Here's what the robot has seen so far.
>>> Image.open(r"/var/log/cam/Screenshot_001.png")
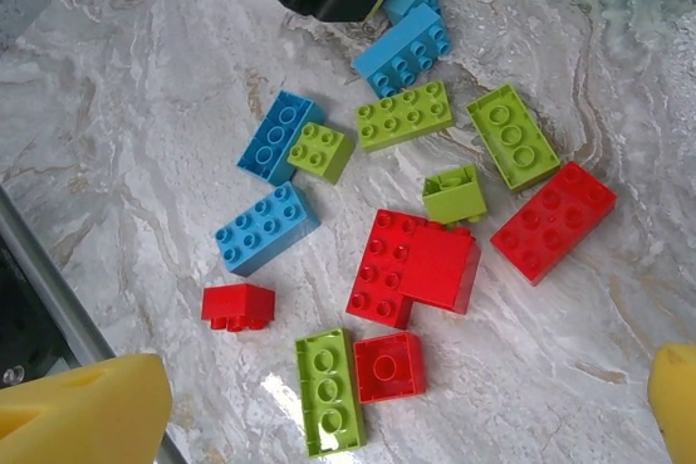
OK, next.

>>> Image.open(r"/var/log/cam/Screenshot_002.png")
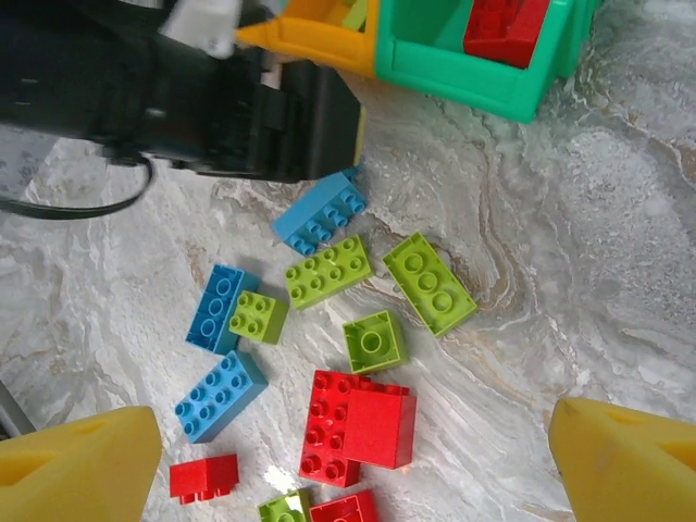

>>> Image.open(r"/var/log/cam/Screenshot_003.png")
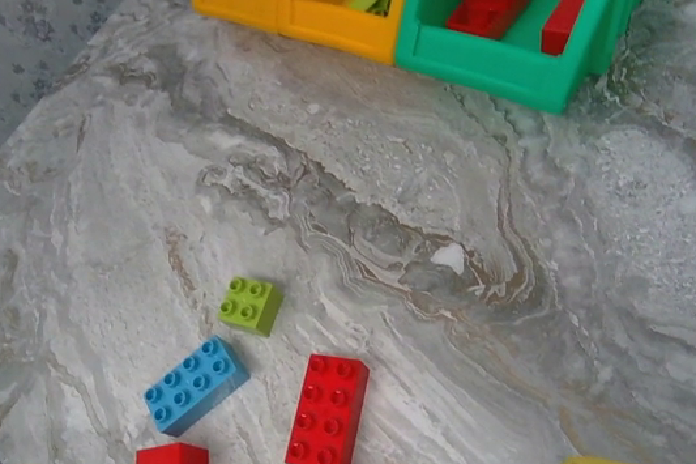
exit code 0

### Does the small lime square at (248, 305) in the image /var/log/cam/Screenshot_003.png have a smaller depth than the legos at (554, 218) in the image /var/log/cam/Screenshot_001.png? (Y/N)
N

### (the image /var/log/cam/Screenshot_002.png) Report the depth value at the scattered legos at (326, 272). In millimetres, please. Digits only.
303

